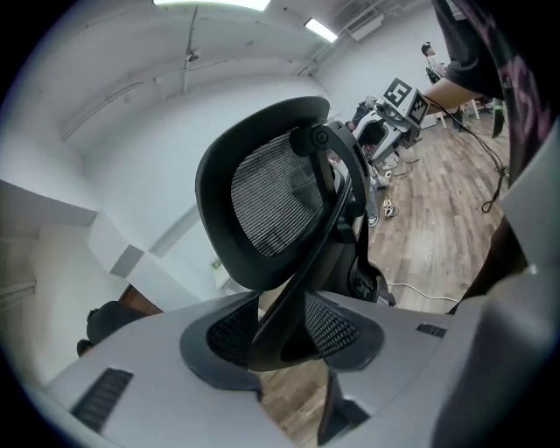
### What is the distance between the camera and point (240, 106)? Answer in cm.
Approximately 167.8 cm

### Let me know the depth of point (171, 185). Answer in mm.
Approximately 1229 mm

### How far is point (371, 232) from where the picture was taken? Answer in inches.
Approximately 52.5 in

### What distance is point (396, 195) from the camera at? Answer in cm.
Approximately 133.2 cm

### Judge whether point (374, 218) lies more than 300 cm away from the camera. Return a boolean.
False

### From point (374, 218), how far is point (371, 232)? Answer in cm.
Approximately 19.6 cm

